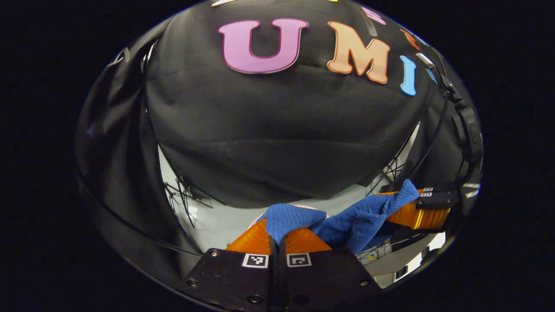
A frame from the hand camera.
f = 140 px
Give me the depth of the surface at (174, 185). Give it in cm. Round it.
Maybe 69 centimeters.
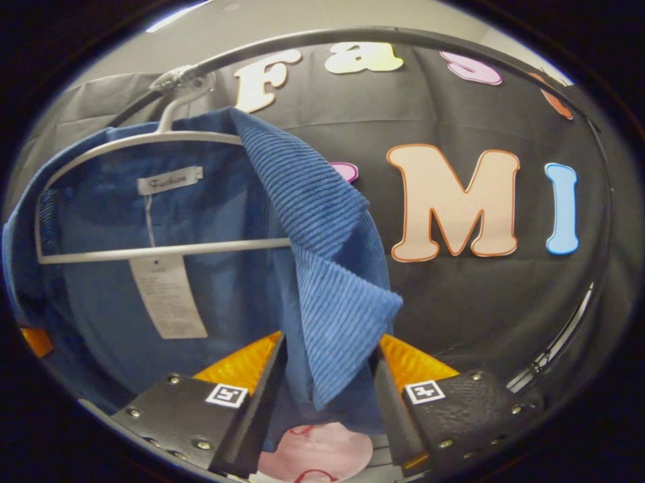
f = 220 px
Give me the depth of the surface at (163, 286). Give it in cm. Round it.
Maybe 13 centimeters.
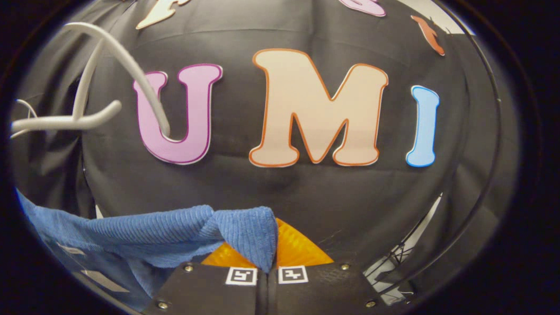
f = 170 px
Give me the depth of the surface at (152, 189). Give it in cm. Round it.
Maybe 41 centimeters.
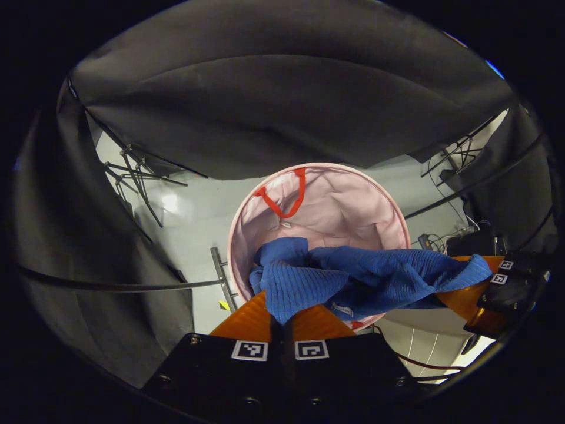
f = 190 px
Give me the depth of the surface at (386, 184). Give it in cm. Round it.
Maybe 87 centimeters.
